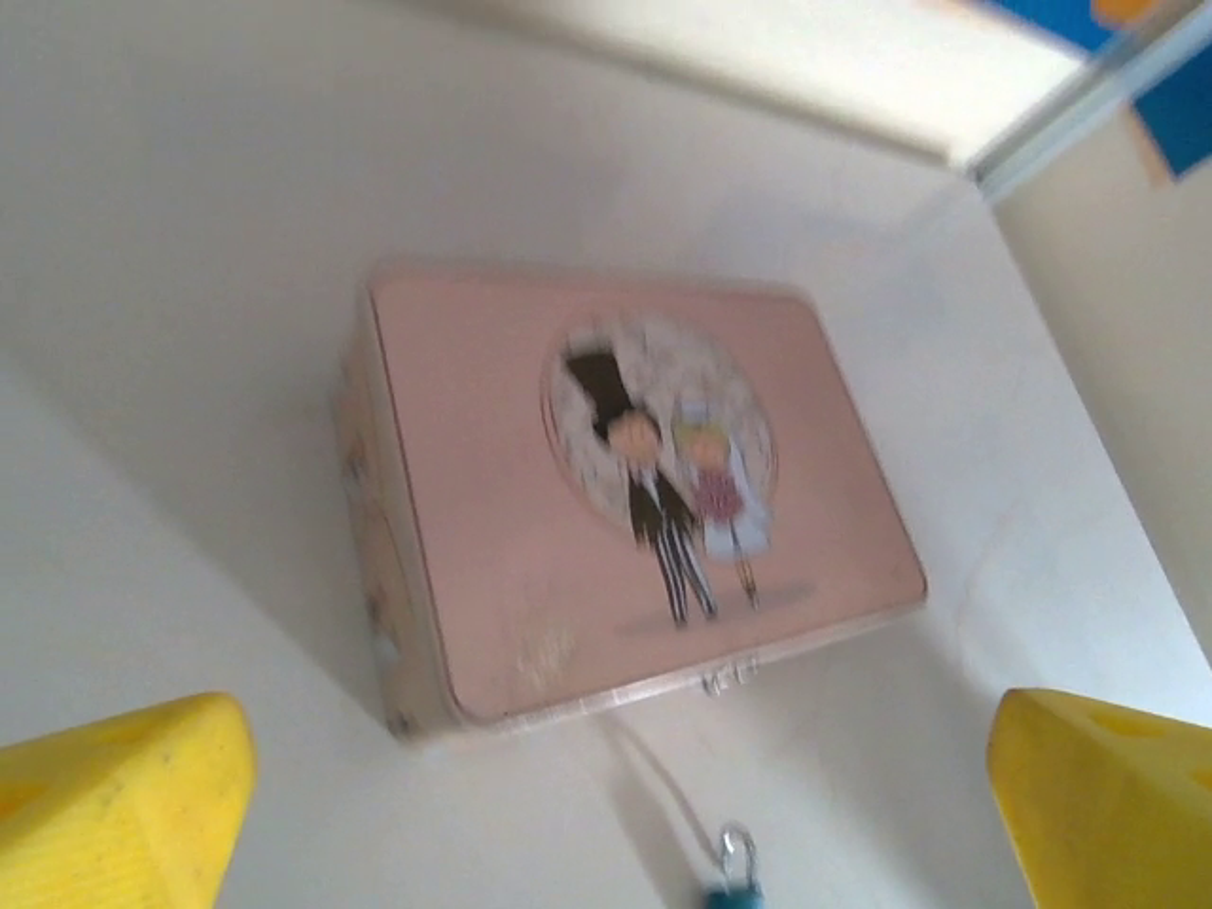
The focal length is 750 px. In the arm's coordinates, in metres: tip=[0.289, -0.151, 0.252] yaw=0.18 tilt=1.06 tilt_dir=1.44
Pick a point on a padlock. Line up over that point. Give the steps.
Padlock: pixel (730, 881)
Going straight down, the gripper lands at: (325, 822)
Gap right in the picture ≈ 0.183 m
Gap up in the picture ≈ -0.021 m
Picture right, in the arm's axes = (cos(yaw), sin(yaw)) = (cos(0.18), sin(0.18)) = (0.984, 0.179)
Picture up, in the arm's axes = (-sin(yaw), cos(yaw)) = (-0.179, 0.984)
Move = gap right · picture right + gap up · picture up = 0.183 · (0.984, 0.179) + (-0.021) · (-0.179, 0.984) = (0.184, 0.012) m
New position = tip + move = (0.289, -0.151) + (0.184, 0.012) = (0.473, -0.139) m
Distance to move = √(0.184² + 0.012²) = 0.184 m
Lined up before the move (within 0.02 m)? 0.184 ≥ 0.02, so no
